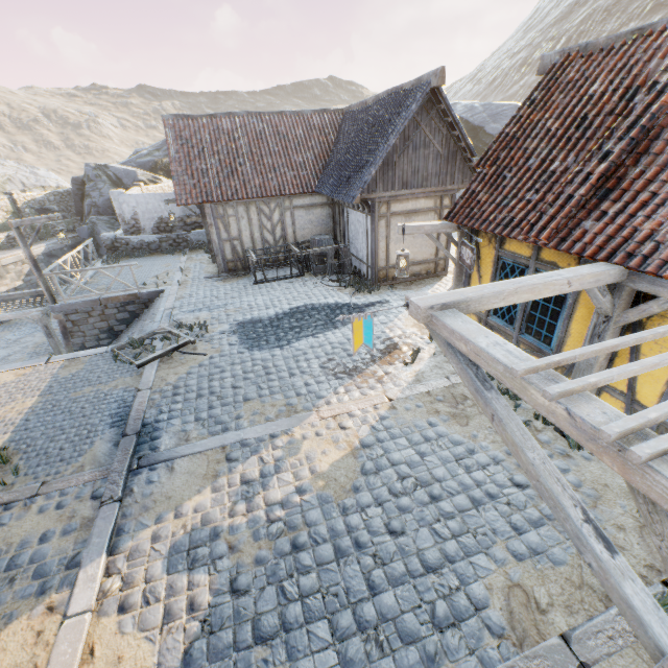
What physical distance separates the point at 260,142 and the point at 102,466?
1325cm

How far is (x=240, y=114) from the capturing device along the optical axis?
14.3 m

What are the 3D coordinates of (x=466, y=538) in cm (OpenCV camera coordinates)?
(167, 258, 423)

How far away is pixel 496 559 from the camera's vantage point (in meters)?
3.99

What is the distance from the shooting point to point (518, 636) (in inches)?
133

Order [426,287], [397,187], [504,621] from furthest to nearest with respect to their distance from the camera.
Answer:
[426,287] → [397,187] → [504,621]

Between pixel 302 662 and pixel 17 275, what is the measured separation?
2631cm

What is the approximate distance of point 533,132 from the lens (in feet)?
20.8

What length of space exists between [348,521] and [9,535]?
468 centimetres

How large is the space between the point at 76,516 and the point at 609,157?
9.27 m

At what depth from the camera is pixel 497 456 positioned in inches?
208

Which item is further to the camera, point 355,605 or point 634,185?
point 634,185

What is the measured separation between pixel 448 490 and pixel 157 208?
1957 cm

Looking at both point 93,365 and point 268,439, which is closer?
point 268,439

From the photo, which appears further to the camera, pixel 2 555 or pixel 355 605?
pixel 2 555

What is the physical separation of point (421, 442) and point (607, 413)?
3.80 meters

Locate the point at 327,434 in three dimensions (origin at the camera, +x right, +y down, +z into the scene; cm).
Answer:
(-12, 178, 591)

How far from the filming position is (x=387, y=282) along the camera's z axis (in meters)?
12.1

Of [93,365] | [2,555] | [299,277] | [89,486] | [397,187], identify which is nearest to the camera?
[2,555]

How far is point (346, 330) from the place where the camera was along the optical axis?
30.5 feet

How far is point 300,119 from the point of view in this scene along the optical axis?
14.8 m

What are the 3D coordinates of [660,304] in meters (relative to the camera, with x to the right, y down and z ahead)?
(3.84, -0.35, 3.93)

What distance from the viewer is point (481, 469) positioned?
5.11 m
